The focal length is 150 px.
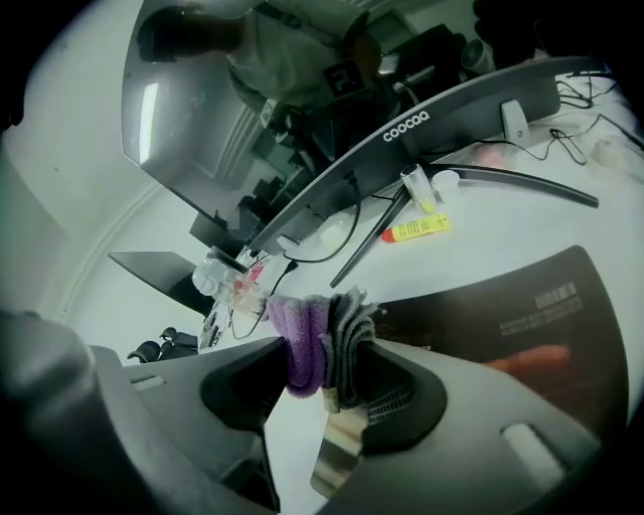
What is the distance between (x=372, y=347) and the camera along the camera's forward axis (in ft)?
0.243

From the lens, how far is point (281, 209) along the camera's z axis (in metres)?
0.204

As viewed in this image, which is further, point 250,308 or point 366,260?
point 250,308

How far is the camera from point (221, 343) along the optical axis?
486 millimetres

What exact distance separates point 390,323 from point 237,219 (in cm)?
26.4

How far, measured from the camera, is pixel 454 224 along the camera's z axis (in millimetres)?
131

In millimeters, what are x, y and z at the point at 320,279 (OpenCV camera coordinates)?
(-3, 33, 262)

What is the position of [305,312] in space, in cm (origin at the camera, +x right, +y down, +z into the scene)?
(-1.0, 3.0, 8.5)

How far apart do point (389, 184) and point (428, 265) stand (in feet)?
0.576

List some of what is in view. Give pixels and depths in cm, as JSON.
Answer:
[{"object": "cloth", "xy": [301, 340], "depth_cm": 8.0}, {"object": "yellow tube", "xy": [417, 228], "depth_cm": 15.7}]

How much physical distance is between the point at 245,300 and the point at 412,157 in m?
0.382

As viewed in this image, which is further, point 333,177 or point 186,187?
point 186,187

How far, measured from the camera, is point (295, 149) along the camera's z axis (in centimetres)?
13.3

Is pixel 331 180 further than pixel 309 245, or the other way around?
pixel 309 245

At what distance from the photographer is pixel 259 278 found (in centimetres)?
54.8

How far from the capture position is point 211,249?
732mm

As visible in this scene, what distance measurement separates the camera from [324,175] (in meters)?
0.149

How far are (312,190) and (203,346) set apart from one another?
1.131 m
